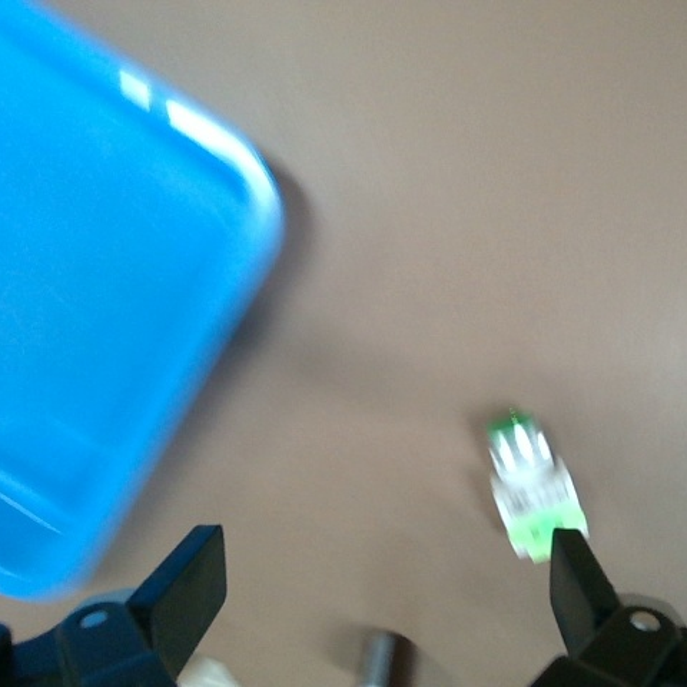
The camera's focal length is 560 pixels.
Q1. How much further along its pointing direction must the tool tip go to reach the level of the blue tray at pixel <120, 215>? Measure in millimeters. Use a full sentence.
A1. The approach-axis offset between the TCP and the blue tray at pixel <120, 215> is 130 mm.

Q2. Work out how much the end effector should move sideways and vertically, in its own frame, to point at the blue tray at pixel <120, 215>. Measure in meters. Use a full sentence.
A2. To center the blue tray at pixel <120, 215> on the tool axis, the gripper moves 0.145 m left and 0.120 m up.

